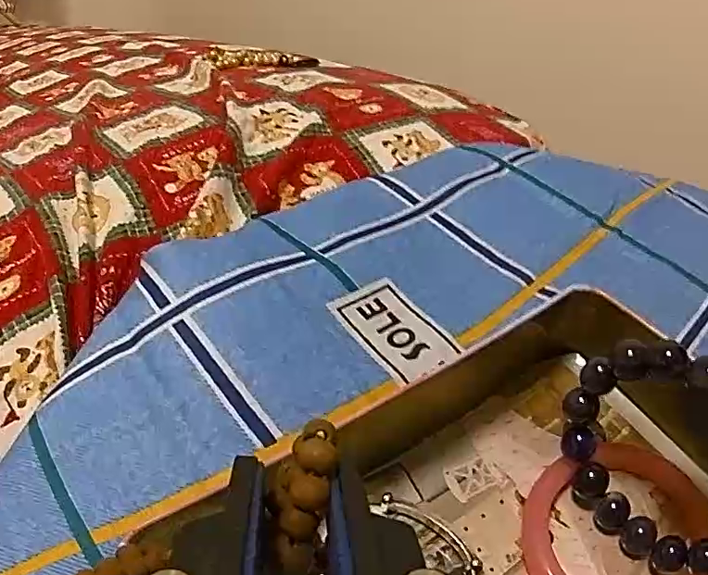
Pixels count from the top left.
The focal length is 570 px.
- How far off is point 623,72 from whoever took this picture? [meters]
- It's roughly 1.117 m from the lens.
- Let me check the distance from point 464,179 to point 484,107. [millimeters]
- About 292 mm.
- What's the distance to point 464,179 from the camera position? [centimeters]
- 34.3 cm, roughly.
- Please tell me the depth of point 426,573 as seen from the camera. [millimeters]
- Its depth is about 77 mm.
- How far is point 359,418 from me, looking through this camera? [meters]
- It's 0.169 m away.
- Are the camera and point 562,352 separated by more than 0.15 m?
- yes
